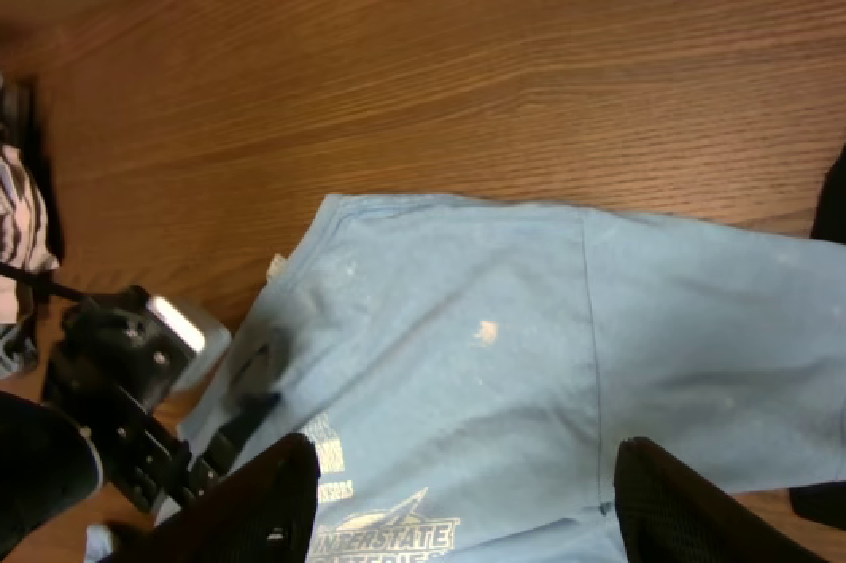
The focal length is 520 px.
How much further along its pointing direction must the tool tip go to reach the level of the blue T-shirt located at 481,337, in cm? Something like 21.3 centimeters.
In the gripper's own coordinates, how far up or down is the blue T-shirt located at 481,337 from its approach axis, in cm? You'd move 10.3 centimeters down.
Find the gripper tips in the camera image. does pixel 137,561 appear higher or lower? Pixel 137,561 is lower in the camera image.
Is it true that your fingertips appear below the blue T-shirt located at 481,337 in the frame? Yes.
